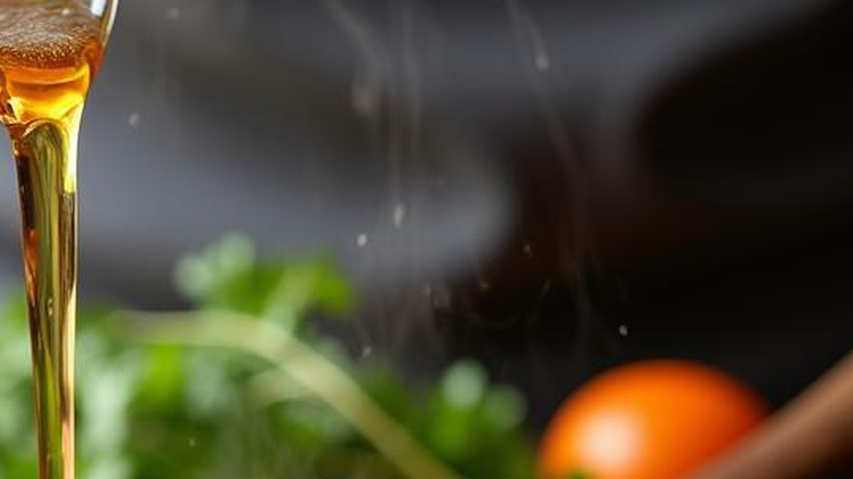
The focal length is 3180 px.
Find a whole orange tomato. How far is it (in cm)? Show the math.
Location: (646, 429)
Edge pixels: (539, 463), (757, 395)
Apparent size = sqrt((757 - 539)^2 + (463 - 395)^2) = 228 px
True size ≈ 5.8 cm
Distance = focal length * true size / apparent size = 3180 * 5.8 / 228 = 80.9 cm
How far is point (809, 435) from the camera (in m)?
0.649
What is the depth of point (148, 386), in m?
0.787
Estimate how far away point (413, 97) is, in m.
0.851
